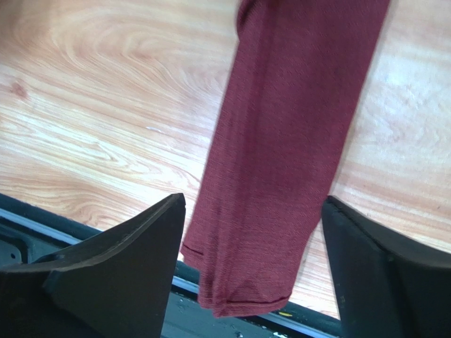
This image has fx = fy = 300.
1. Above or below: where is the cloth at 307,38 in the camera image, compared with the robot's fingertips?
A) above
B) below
A
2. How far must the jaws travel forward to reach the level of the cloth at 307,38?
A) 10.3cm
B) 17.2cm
A
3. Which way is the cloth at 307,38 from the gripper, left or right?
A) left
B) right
B
